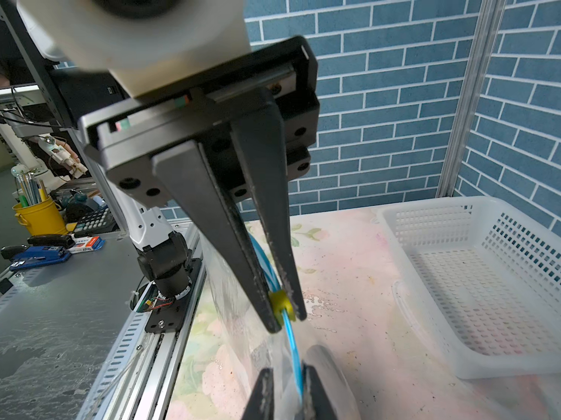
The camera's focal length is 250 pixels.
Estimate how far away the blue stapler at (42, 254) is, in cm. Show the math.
Actual size ≈ 14.7 cm
Opposite edges: (11, 260), (66, 250)
Apparent size = √((66 - 11)² + (260 - 250)²) = 56 px
Distance = focal length · actual size / apparent size = 250 · 14.7 / 56 = 65.6 cm
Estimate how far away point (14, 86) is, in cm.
28.1
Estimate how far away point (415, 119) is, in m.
0.69
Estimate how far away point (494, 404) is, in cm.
34.0
